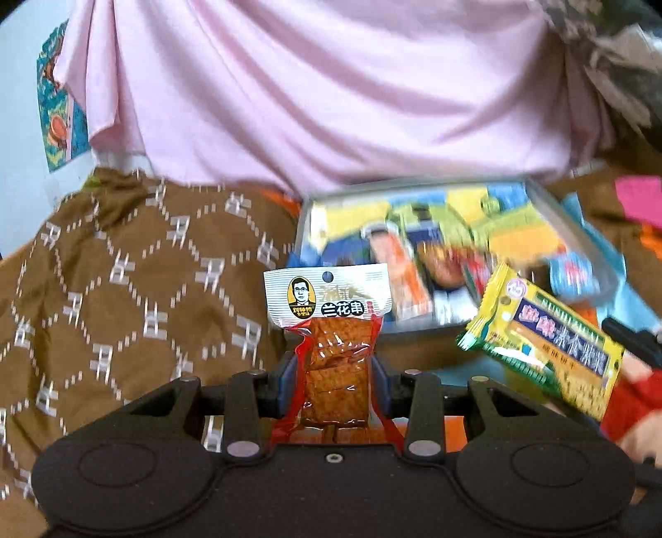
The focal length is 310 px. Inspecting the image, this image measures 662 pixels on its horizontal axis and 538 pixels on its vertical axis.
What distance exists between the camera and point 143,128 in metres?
0.37

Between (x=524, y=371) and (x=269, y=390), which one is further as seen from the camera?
(x=524, y=371)

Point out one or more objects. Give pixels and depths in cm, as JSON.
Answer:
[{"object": "pink sheet", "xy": [322, 95], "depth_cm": 39.1}, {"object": "brown patterned blanket", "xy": [124, 298], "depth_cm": 25.7}, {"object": "grey snack box", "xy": [303, 219], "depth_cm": 40.9}]

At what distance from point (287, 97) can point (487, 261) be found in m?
0.35

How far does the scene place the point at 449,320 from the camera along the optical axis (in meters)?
0.25

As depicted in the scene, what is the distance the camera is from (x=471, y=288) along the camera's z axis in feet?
0.91

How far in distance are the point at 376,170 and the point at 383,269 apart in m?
0.27

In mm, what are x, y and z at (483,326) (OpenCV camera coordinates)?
(78, 21, 149)

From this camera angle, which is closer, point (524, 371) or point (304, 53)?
point (524, 371)

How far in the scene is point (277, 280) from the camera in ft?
0.61

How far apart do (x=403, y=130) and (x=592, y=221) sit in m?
0.30

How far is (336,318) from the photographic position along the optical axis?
0.18 m

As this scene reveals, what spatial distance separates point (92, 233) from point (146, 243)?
0.08 meters

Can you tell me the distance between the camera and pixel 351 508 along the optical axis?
0.04m

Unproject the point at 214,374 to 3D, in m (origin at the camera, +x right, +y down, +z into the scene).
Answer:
(-0.097, 0.072, 0.231)

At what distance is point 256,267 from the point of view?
0.971 ft

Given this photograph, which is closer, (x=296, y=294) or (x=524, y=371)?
(x=524, y=371)

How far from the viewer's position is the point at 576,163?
15.42 inches
